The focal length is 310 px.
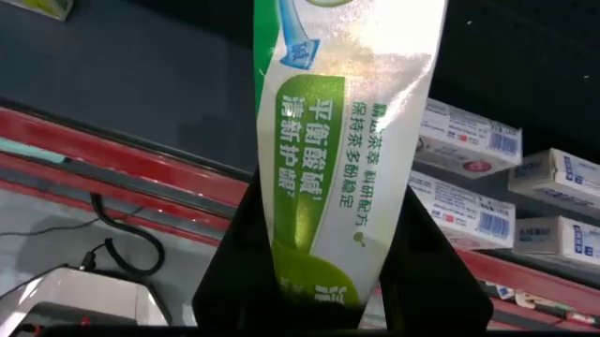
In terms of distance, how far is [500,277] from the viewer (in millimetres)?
367

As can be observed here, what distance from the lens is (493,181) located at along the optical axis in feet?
1.243

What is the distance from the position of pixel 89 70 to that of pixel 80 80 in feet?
0.038

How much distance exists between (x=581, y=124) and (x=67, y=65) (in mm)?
610

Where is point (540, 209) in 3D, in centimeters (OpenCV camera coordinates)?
(29.6, 4.9, 37.1)

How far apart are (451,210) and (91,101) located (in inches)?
13.04

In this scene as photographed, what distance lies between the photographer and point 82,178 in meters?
0.663

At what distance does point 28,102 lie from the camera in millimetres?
256

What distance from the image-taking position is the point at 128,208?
41.94 inches

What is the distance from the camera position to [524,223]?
0.352 meters

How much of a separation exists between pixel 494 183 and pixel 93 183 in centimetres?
75.8

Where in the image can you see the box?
(346, 140)

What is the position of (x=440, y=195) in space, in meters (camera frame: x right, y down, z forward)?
(0.132, 0.024, 0.285)

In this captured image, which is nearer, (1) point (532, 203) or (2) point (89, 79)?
(2) point (89, 79)

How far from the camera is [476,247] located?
31.7 centimetres

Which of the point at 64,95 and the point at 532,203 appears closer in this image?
the point at 64,95

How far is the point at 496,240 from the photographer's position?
0.286 metres
